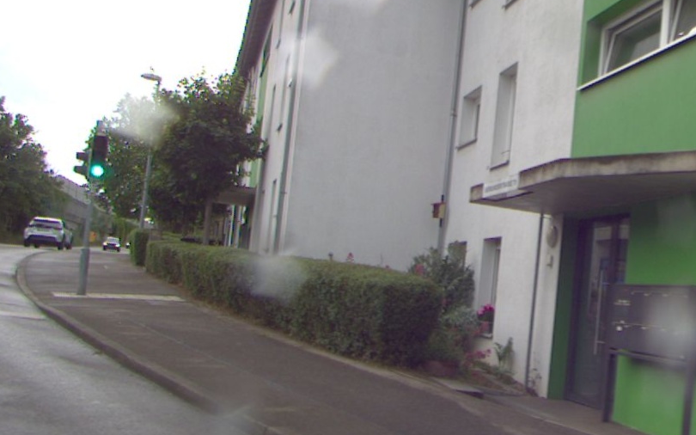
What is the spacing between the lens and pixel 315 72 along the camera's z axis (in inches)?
660

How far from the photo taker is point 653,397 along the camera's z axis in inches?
324

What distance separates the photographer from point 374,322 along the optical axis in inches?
428

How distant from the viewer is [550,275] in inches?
447

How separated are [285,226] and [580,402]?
7.90 m

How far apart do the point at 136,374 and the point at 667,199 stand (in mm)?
5962

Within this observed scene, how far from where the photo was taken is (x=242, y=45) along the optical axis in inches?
1285

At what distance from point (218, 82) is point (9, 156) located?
5933cm

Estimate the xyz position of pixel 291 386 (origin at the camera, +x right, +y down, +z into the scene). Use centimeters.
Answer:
(-54, 165, 883)

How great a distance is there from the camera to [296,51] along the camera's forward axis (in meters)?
19.0

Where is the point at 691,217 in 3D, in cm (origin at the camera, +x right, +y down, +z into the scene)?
(338, -1, 799)

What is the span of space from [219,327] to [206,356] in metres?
3.49

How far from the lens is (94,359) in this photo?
34.6ft

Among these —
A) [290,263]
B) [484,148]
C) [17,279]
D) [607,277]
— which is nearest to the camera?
[607,277]

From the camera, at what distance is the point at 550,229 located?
37.9ft

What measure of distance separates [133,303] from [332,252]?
4.02m

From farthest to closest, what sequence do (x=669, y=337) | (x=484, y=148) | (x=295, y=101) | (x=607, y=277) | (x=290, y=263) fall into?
(x=295, y=101) > (x=484, y=148) > (x=290, y=263) > (x=607, y=277) > (x=669, y=337)

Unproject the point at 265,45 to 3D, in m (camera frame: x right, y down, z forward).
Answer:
(-2.62, -5.57, 30.39)

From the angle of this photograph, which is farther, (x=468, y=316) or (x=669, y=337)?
(x=468, y=316)

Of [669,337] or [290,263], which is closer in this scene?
[669,337]

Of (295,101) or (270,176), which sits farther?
(270,176)

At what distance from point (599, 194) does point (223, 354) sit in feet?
16.4

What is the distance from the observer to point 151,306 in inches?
669
